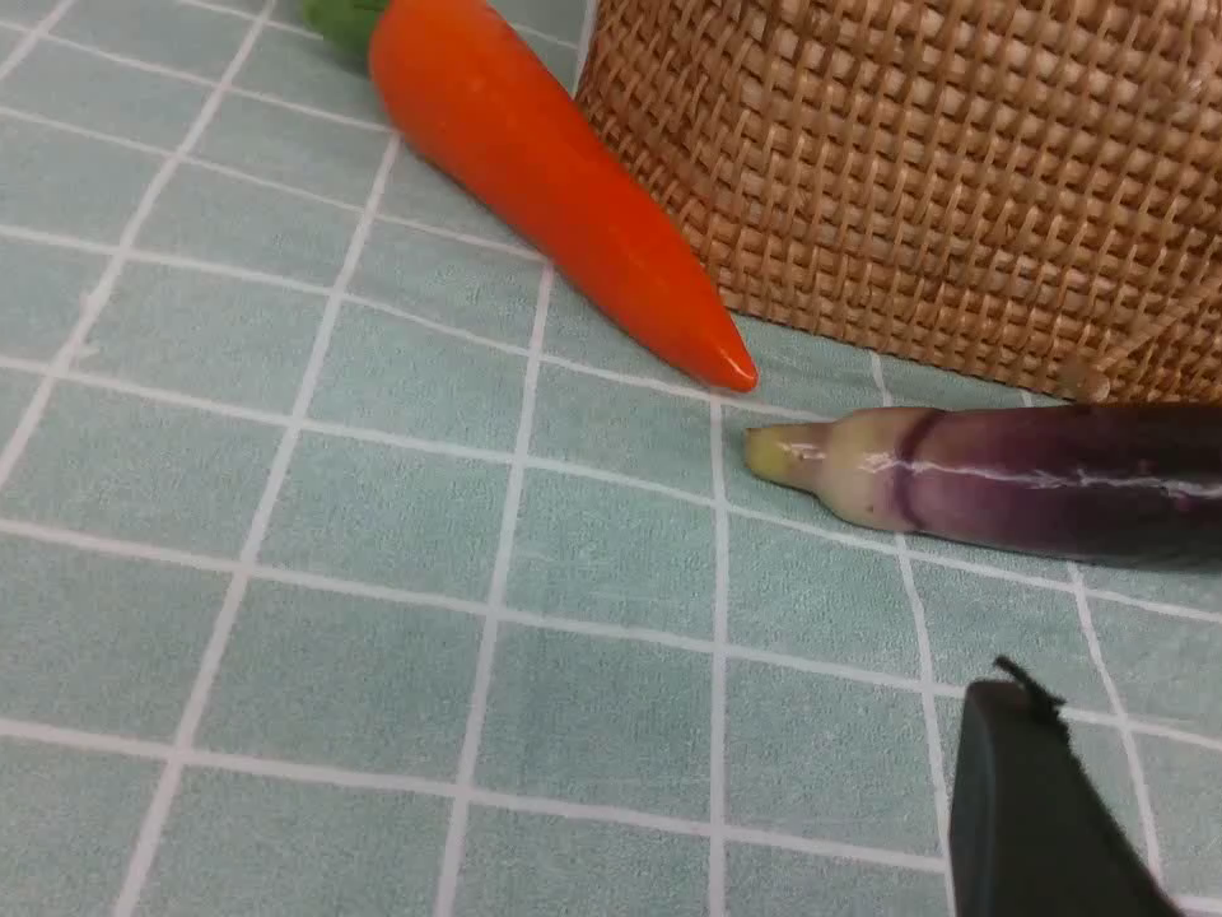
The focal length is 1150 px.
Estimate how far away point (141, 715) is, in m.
0.20
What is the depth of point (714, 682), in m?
0.25
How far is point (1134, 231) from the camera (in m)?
0.29
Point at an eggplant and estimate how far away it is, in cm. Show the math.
Pixel: (1162, 485)
Opposite edges: (1057, 405), (1057, 558)
Size in pixels = 558 - 405 = 153 px
Real size ~ 3.9 cm
Depth = focal length * real size / size in pixels = 1150 * 3.9 / 153 = 29.3 cm
